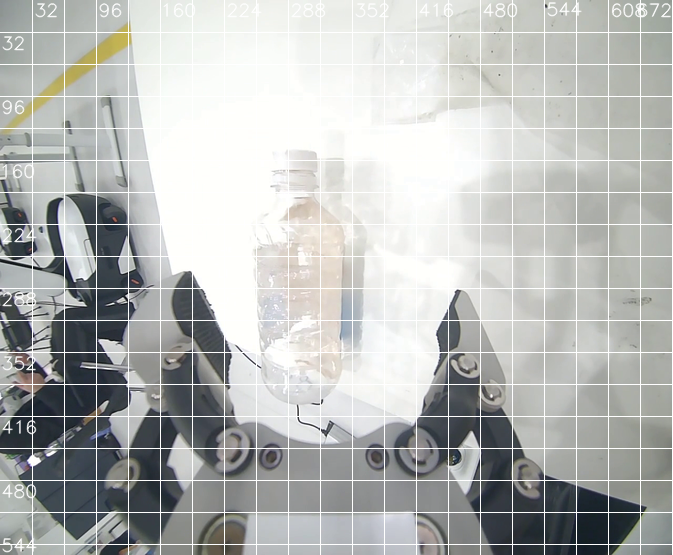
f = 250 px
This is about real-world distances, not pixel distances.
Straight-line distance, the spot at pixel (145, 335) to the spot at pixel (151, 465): 1.7 inches.
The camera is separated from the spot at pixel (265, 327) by 7.2 inches.
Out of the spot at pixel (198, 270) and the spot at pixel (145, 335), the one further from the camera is the spot at pixel (198, 270).
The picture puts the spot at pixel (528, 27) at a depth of 4.2 inches.
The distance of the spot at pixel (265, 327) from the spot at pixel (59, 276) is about 74.7 inches.
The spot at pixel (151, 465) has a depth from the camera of 2.5 inches.
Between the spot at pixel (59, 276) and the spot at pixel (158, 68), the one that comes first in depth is the spot at pixel (158, 68).
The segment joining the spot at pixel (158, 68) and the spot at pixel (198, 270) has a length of 8.4 inches.
